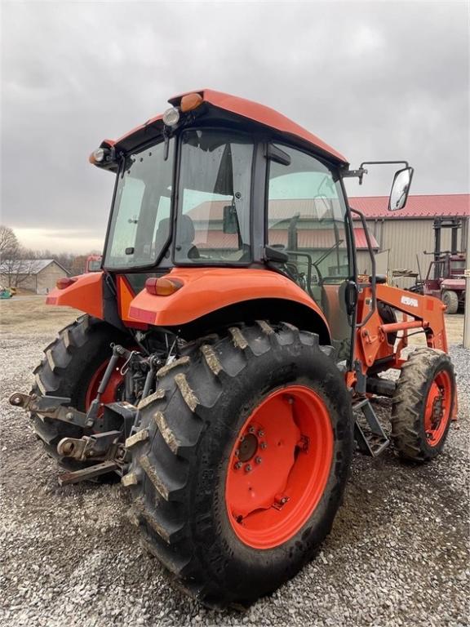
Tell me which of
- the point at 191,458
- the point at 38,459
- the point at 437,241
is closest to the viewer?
the point at 191,458

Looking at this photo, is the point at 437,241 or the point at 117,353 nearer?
the point at 117,353

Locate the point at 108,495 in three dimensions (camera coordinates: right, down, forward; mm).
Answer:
(-847, 1225, 2836)

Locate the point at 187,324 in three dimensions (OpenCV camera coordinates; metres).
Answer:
(-0.24, 0.06, 2.12)

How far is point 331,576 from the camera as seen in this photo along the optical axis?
6.86 feet

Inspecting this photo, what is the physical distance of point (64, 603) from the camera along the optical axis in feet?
6.32

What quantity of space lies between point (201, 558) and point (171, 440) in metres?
0.49

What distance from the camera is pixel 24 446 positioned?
3699 mm

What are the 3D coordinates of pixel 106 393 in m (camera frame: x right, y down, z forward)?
(-0.94, 0.58, 3.10)

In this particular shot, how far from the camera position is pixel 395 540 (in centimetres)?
238

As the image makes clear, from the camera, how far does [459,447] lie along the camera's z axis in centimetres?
371

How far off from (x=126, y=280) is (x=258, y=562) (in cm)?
174

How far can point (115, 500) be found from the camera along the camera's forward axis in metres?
2.78

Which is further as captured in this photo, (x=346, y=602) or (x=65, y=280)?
(x=65, y=280)

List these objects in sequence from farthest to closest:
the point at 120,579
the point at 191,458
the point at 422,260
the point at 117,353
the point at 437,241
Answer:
the point at 422,260
the point at 437,241
the point at 117,353
the point at 120,579
the point at 191,458

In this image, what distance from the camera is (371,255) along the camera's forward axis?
10.4 ft

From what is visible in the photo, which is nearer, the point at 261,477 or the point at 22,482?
the point at 261,477

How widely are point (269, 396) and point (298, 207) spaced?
1.36 meters

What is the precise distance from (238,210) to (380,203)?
2785cm

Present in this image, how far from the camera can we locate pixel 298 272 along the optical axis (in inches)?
107

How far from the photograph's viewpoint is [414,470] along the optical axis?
321 centimetres

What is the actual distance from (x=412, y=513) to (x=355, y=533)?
1.54 feet

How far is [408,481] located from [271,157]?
243cm
